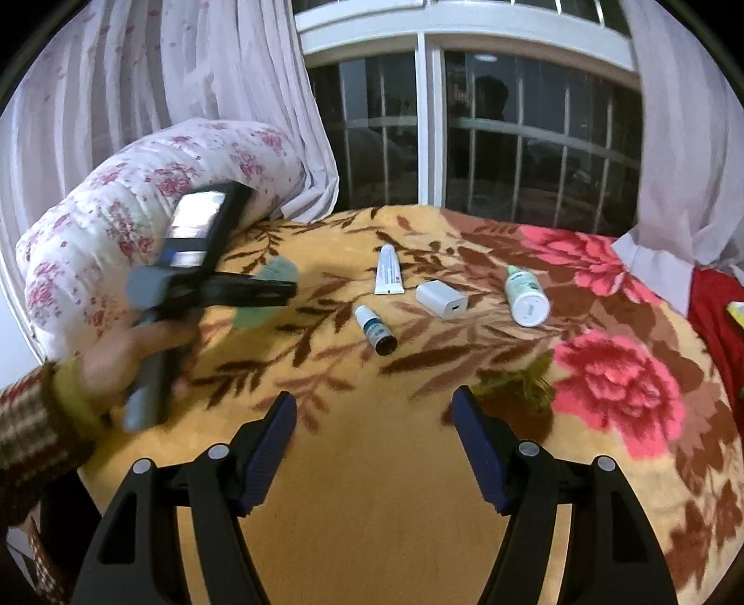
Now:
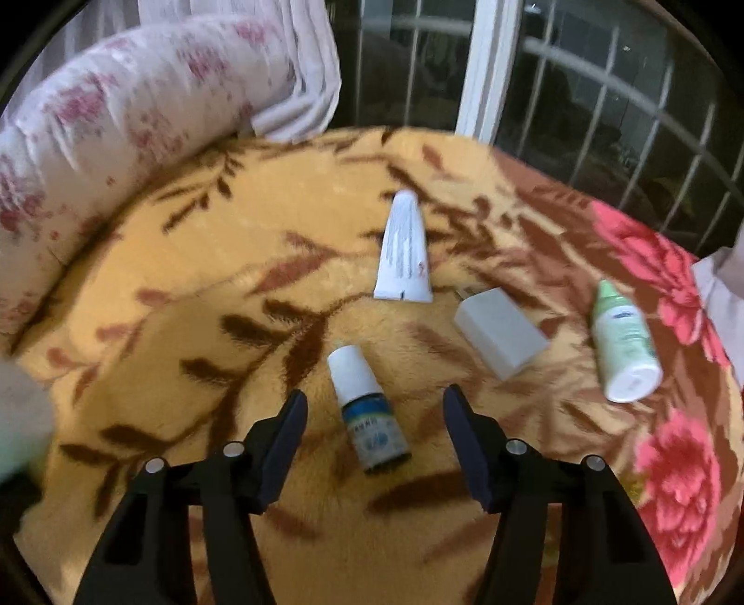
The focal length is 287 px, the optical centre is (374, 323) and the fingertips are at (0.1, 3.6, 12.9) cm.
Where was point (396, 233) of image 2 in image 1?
[383, 265]
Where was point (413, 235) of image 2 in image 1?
[392, 264]
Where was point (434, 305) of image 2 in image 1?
[405, 294]
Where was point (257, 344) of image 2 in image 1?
[318, 315]
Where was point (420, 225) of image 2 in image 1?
[396, 259]
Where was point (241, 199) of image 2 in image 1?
[288, 258]
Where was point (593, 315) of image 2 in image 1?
[506, 287]
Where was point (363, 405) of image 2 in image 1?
[371, 321]
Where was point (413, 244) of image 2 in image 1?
[392, 268]
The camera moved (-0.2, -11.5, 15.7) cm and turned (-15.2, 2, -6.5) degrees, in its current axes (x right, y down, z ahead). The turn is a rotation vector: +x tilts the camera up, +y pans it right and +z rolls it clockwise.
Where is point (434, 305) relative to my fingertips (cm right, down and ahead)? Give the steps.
Match in image 1: (405, 294)
Lens distortion: small
Corrected for the turn = (405, 294) rotated by (15.2, -2, 6.5) degrees = (404, 217)
Shift in y = 217 - 305 = -88 px
Pixels from centre = 217 - 323 = -106 px
Depth = (focal length * move down - pixels from centre * move ahead) / shift = (287 * (-11.5) - (-106) * 15.7) / (-88) = (-3300.5 - (-1664.2)) / (-88) = -1636.3 / (-88) = 18.6 cm
Right of the camera = (x - centre x) * depth / focal length = (434 - 374) * 18.6 / 287 = 3.9 cm
Down from the camera = (y - centre y) * depth / focal length = (305 - 323) * 18.6 / 287 = -1.2 cm
Offset = (right, down, depth) - fingertips = (3.9, -1.2, 18.6) - (0.1, 3.6, 12.9) = (3.8, -4.8, 5.7) cm
Would the fingertips close on that exact spot? no
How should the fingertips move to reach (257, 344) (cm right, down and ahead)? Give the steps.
Match in image 1: (318, 315)
Lens distortion: small
Corrected for the turn = (318, 315) rotated by (15.2, -2, 6.5) degrees = (310, 229)
Shift in y = 229 - 344 = -115 px
Pixels from centre = 229 - 323 = -94 px
Depth = (focal length * move down - pixels from centre * move ahead) / shift = (287 * (-11.5) - (-94) * 15.7) / (-115) = (-3300.5 - (-1475.8)) / (-115) = -1824.7 / (-115) = 15.9 cm
Right of the camera: about -6.9 cm
Down from the camera: about 1.3 cm
Offset = (right, down, depth) - fingertips = (-6.9, 1.3, 15.9) - (0.1, 3.6, 12.9) = (-7.0, -2.3, 3.0) cm
Would the fingertips close on that exact spot? no
